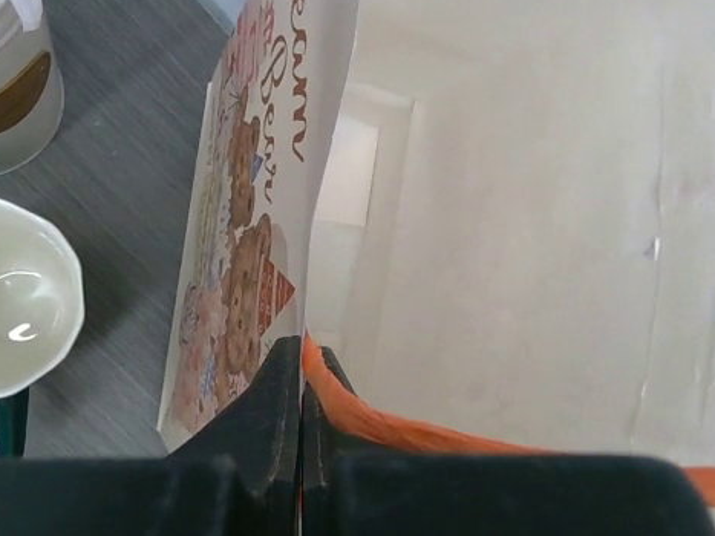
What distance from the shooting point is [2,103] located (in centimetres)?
26.1

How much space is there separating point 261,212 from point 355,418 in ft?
0.359

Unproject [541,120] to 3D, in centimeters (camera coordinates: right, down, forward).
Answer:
(10.5, -8.5, 35.5)

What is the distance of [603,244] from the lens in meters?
0.369

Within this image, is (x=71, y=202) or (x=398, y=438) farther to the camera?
(x=71, y=202)

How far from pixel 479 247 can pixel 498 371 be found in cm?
7.1

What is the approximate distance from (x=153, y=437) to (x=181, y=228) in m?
0.130

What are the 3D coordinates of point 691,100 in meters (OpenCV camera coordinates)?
(0.199, -0.100, 0.374)

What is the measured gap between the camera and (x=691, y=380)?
0.373 metres

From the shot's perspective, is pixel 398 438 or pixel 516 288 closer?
pixel 398 438

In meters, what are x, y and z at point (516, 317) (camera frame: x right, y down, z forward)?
(0.091, 0.029, 0.351)

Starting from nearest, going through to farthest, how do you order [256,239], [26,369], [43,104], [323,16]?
[323,16] < [256,239] < [26,369] < [43,104]

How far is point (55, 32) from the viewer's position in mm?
357

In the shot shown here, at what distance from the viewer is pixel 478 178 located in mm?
346

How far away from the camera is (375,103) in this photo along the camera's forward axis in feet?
1.041

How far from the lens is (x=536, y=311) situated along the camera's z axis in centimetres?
35.5

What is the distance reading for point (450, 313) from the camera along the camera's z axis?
338 millimetres

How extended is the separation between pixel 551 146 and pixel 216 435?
0.320 m

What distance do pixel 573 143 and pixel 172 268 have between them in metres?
0.253

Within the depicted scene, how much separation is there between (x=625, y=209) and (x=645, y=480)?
37.2 centimetres

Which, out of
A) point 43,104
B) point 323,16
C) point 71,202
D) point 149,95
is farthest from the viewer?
point 149,95

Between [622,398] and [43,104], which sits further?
[622,398]

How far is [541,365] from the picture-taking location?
13.91 inches
